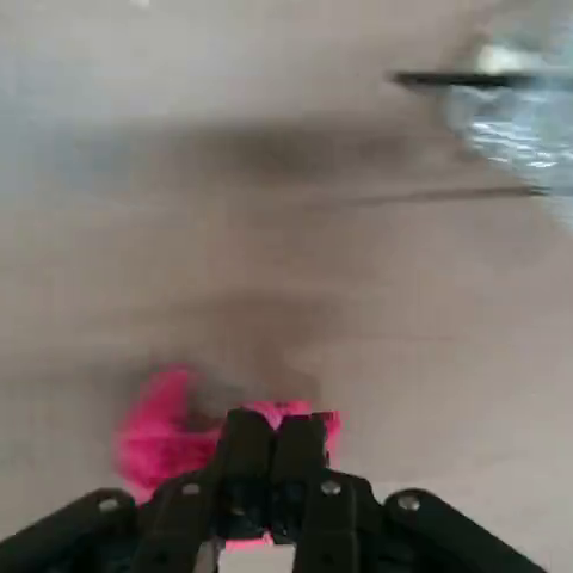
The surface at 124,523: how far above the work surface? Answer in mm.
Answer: Around 181mm.
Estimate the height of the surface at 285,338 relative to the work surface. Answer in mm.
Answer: Around 0mm.
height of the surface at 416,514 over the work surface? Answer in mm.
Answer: Around 191mm.
